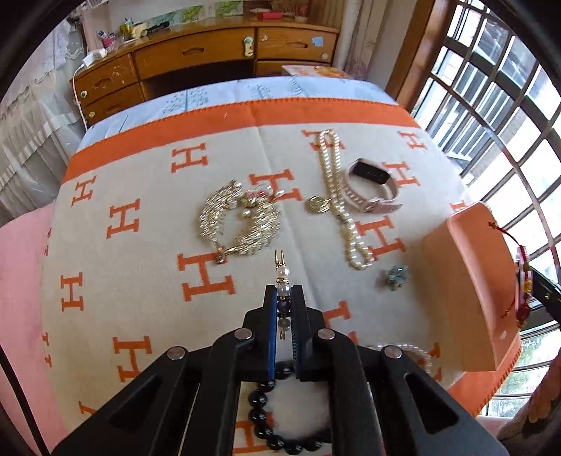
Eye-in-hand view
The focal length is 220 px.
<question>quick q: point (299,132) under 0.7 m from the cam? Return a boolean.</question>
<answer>True</answer>
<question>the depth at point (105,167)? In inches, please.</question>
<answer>8.8</answer>
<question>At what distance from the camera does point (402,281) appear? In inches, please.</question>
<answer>7.0</answer>
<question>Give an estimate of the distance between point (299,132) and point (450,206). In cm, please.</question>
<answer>24.0</answer>
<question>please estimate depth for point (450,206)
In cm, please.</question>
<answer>23.6</answer>
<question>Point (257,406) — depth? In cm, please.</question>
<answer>12.5</answer>
